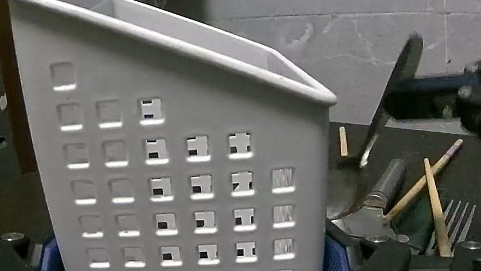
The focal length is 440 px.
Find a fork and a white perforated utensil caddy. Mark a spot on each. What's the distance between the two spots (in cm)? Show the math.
Fork: pixel (456, 223), depth ≈ 27.9 cm
White perforated utensil caddy: pixel (179, 138), depth ≈ 10.0 cm
Difference in the image plane ≈ 21.3 cm
Depth difference = 27.9 - 10.0 = 17.9 cm
Straight-line distance = √(difference in the image plane² + depth difference²) = √(21.3² + 17.9²) = 27.8 cm
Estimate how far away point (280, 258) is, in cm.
10.6
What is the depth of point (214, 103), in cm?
9.7
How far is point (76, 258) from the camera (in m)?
0.110
